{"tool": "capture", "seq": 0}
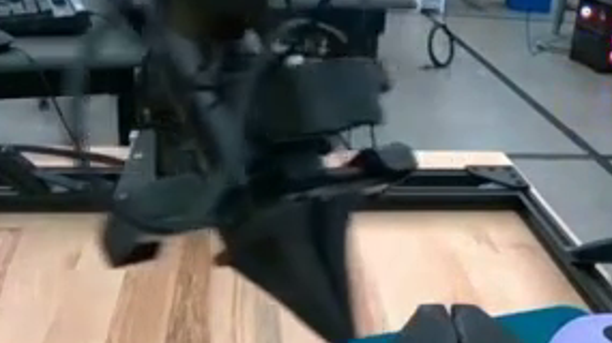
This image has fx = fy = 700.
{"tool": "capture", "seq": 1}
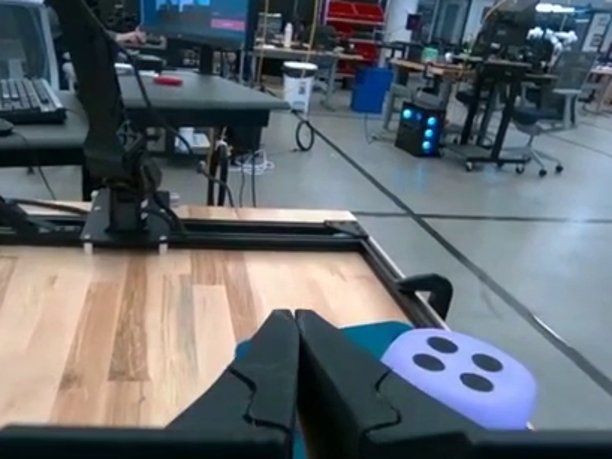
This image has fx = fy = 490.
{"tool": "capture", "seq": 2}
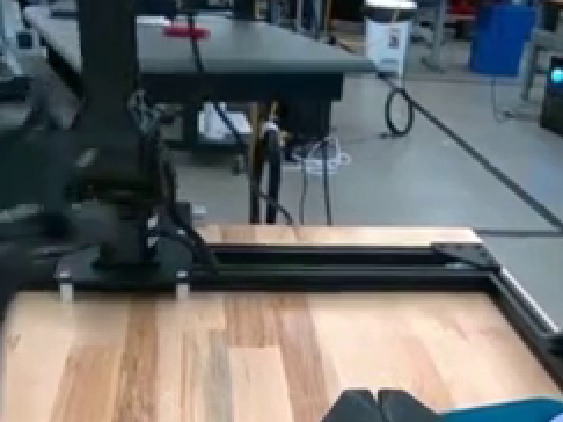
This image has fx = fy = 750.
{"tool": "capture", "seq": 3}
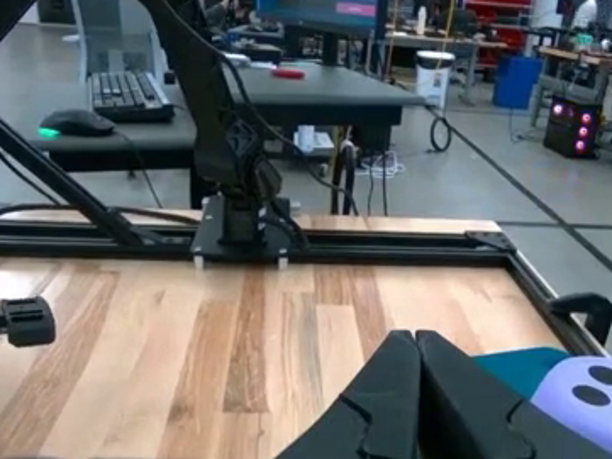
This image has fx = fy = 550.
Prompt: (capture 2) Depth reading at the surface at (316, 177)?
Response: That's 3.71 m.

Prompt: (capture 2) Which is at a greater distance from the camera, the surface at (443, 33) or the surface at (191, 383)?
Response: Probably the surface at (443, 33).

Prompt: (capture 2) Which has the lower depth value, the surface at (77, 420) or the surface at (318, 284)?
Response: The surface at (77, 420) is closest.

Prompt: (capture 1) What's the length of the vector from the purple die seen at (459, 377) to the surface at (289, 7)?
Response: Estimated: 5.19 m.

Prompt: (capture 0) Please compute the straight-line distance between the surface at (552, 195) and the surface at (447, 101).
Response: Around 1.25 m.

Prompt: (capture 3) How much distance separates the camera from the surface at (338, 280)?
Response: Maybe 0.70 m.

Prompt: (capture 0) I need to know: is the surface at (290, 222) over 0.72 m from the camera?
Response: No.

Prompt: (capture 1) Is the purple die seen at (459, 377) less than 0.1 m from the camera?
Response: No.

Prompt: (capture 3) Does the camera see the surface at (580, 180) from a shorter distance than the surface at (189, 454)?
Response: No.

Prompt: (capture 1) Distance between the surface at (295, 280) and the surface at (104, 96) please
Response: Roughly 0.35 m.

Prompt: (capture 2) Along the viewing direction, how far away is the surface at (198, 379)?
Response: About 0.59 m.

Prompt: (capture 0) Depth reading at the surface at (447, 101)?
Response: Depth: 3.94 m.

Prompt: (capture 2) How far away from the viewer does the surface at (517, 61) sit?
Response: Approximately 5.73 m.

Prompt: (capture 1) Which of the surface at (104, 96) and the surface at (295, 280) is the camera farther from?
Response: That would be the surface at (295, 280).

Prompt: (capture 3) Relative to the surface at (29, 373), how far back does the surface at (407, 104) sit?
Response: 0.66 m, approximately.

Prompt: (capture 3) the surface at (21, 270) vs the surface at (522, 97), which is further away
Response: It's the surface at (522, 97).

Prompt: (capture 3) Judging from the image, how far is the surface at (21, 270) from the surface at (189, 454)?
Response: approx 0.39 m

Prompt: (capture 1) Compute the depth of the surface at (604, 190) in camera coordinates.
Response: Its depth is about 4.67 m.

